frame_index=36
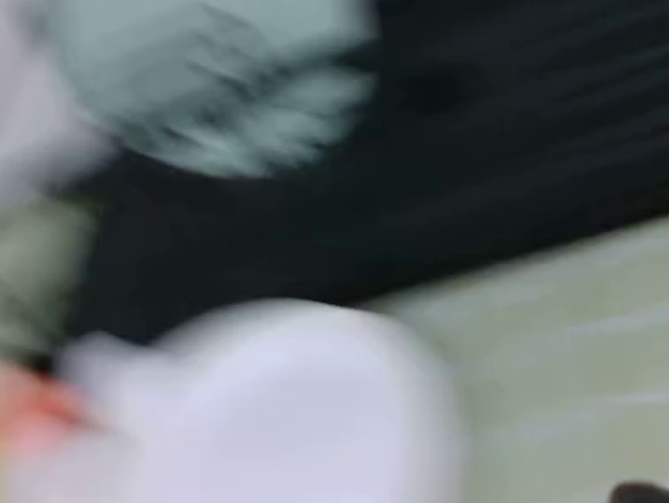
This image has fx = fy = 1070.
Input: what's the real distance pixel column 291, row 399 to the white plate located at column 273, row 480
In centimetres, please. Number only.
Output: 4.1
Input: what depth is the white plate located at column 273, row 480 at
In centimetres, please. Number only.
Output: 45.1
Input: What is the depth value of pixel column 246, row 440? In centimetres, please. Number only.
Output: 47.4
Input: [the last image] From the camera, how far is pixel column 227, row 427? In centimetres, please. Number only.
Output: 48.5
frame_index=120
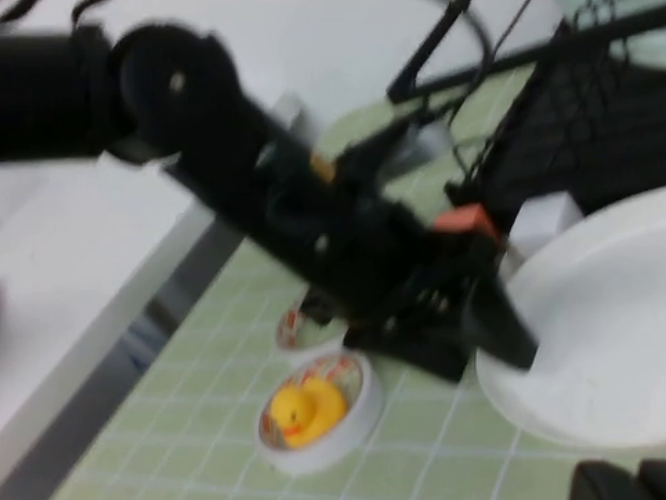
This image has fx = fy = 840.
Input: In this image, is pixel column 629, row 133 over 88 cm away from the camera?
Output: no
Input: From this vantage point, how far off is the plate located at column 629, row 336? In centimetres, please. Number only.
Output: 43.1
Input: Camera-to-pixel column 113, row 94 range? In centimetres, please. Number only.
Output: 34.3
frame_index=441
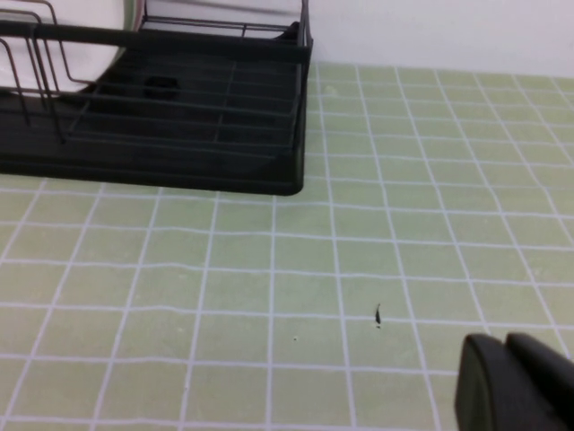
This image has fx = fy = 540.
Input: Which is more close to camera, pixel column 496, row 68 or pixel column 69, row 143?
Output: pixel column 69, row 143
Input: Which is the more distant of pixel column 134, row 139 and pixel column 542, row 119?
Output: pixel column 542, row 119
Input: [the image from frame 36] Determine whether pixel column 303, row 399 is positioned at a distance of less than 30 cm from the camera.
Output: no
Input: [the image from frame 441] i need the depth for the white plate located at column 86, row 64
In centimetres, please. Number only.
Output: 49.6
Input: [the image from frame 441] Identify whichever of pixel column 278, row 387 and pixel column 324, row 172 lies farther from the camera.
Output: pixel column 324, row 172
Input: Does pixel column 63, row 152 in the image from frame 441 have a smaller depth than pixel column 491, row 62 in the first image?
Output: yes
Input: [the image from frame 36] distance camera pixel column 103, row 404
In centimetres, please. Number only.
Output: 53.8
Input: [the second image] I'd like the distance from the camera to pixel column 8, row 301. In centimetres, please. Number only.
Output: 102.4
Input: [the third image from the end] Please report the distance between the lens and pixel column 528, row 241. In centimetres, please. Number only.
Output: 45.9
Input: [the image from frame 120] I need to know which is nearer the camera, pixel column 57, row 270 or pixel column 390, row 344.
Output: pixel column 390, row 344
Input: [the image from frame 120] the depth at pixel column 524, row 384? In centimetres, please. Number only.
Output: 44.4
